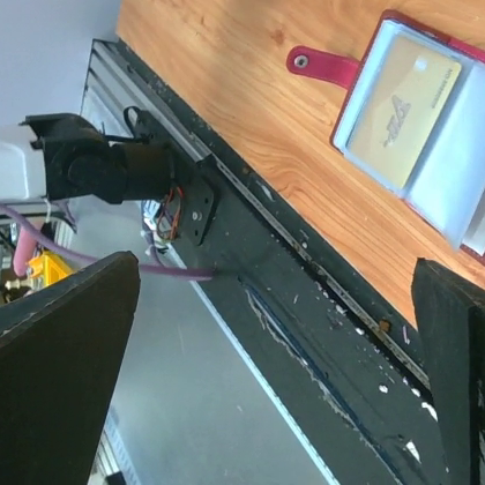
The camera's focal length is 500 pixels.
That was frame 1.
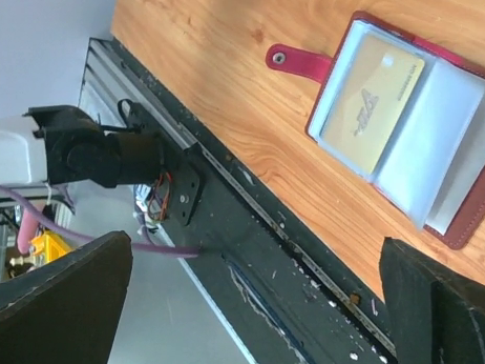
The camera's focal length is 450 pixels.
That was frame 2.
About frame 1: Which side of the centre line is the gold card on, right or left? Right
